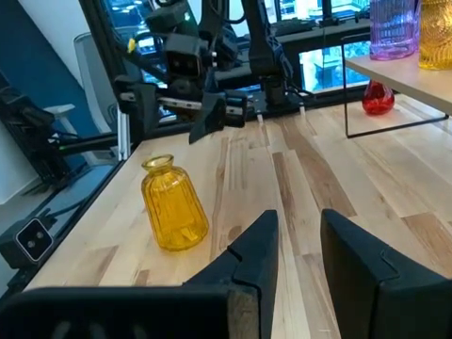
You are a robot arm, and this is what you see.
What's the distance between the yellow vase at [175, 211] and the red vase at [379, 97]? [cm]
roughly 50.4 centimeters
